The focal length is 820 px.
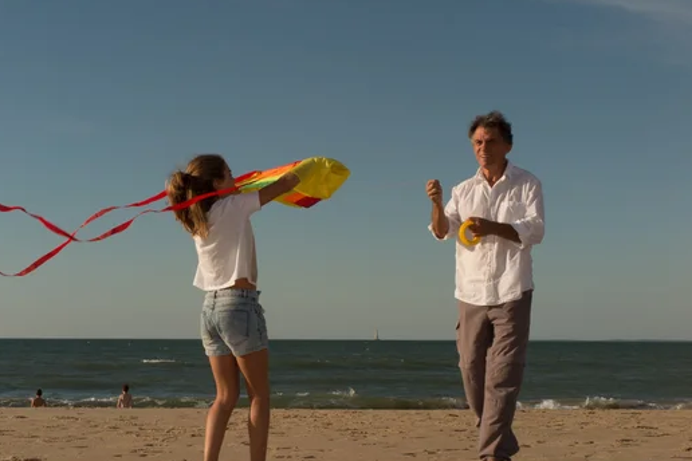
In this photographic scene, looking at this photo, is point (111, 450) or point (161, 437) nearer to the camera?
point (111, 450)

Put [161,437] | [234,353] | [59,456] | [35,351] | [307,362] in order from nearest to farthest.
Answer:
1. [234,353]
2. [59,456]
3. [161,437]
4. [307,362]
5. [35,351]

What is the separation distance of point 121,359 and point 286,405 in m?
36.7

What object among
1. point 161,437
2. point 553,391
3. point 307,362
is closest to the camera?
point 161,437

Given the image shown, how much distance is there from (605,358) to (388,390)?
3711 cm

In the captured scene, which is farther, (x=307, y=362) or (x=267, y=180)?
(x=307, y=362)

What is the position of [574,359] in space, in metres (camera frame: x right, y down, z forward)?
(16.20, 9.17, 58.21)

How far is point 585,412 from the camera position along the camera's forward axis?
1142 cm

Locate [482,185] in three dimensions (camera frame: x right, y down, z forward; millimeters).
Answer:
(823, -272, 4970)

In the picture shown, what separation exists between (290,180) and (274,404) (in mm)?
16314

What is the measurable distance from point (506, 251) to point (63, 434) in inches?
193

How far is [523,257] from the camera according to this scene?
467 cm

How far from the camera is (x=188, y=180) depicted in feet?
14.1

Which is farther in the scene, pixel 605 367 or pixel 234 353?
pixel 605 367

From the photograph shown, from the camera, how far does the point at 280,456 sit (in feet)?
19.9

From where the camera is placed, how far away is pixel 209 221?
4.25m

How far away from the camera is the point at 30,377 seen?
120 ft

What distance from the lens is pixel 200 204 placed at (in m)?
4.24

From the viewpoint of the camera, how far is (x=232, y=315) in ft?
13.6

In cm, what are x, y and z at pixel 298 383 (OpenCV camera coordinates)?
(-193, 621, 3316)

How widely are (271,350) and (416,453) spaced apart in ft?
239

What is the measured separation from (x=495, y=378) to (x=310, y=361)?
145 ft

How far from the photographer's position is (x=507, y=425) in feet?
15.2
